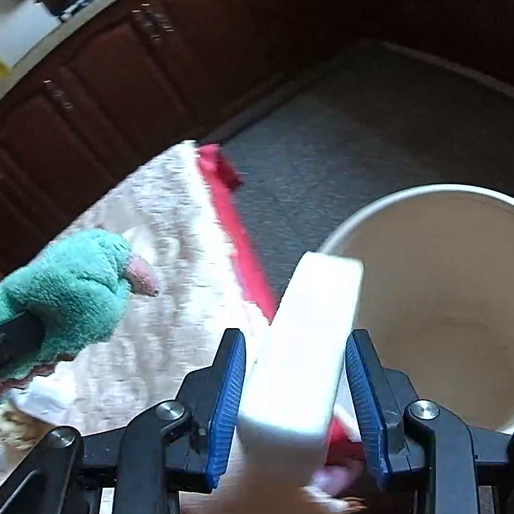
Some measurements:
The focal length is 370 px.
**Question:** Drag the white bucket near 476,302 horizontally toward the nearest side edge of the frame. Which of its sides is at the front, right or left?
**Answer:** right

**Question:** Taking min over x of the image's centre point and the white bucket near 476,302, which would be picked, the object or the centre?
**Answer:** the centre

